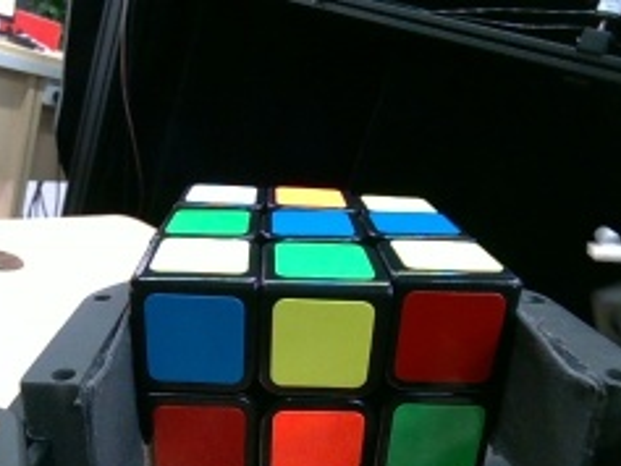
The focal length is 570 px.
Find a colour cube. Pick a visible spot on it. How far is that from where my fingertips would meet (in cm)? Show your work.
Where the fingertips would meet: pixel (305, 346), depth ≈ 11.2 cm
Colour cube: pixel (326, 304), depth ≈ 8.9 cm
Ahead = object depth − fingertip depth = 8.9 − 11.2 = -2.3 cm
Right of the fingertips ≈ 0.1 cm
Down from the fingertips ≈ -0.8 cm
Distance = √(ahead² + right² + down²) = √((-2.3)² + 0.1² + (-0.8)²) = 2.4 cm
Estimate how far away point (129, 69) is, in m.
1.480
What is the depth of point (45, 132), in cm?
187.1
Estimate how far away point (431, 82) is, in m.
1.217
